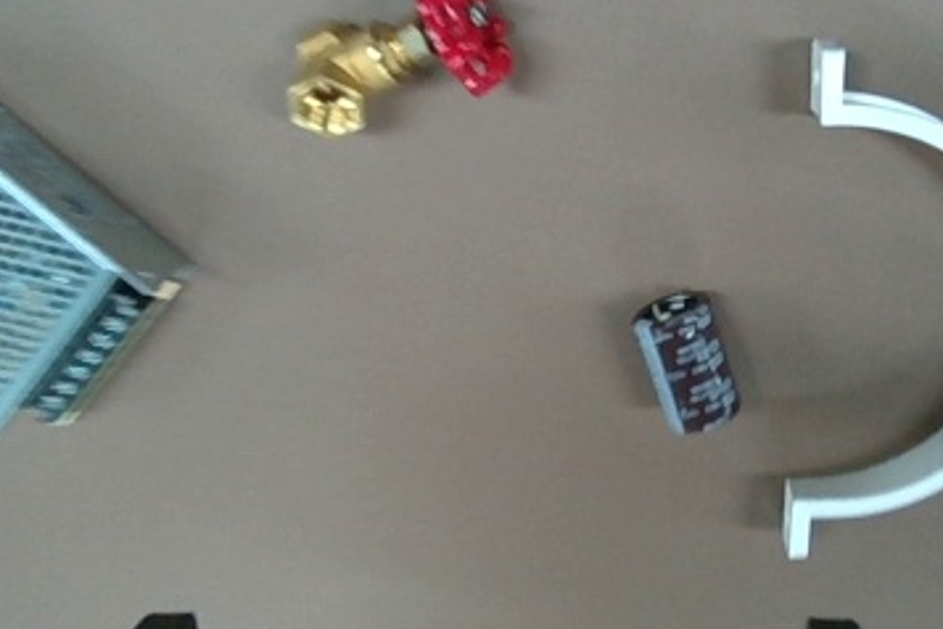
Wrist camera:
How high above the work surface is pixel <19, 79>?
0.0 centimeters
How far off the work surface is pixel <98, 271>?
2.9 centimeters
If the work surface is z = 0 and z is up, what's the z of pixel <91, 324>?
2.0 centimeters
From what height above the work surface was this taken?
37.8 centimeters
